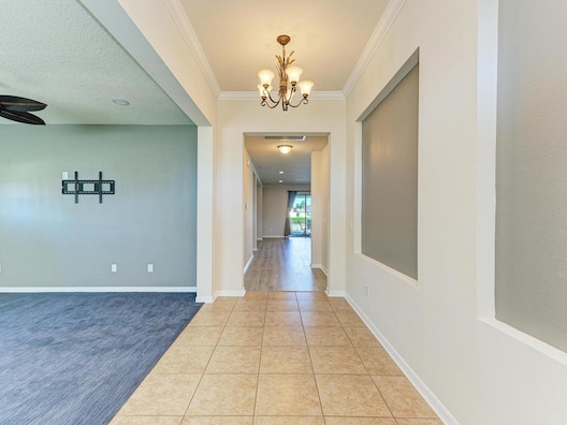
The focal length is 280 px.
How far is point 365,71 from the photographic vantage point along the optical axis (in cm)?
312

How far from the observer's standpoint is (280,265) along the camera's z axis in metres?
6.67

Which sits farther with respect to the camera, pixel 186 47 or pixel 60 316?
pixel 60 316

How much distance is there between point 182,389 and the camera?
6.32ft

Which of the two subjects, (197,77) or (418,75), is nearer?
(418,75)

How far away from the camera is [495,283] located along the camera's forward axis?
1412 mm

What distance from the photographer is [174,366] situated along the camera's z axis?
2.21 metres

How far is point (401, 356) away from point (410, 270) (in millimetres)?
683

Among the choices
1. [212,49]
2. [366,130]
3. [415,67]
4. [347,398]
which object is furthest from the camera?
[366,130]

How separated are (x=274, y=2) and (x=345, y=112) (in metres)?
2.05

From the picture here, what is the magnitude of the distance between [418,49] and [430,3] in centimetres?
26

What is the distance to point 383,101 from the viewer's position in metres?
2.88

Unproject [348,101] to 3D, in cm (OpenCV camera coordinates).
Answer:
(88, -152, 389)

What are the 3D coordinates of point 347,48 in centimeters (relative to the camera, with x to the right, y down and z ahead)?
(65, -168, 292)

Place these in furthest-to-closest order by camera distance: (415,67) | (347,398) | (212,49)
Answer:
(212,49), (415,67), (347,398)

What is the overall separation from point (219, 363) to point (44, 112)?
4314 millimetres

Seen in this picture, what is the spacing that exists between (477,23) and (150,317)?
3.87 m

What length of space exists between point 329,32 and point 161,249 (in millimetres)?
3762

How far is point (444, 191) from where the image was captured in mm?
1719

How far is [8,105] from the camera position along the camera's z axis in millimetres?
2738

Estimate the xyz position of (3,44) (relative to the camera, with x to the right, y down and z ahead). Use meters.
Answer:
(-2.43, -1.46, 2.35)

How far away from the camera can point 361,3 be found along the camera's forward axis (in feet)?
7.51
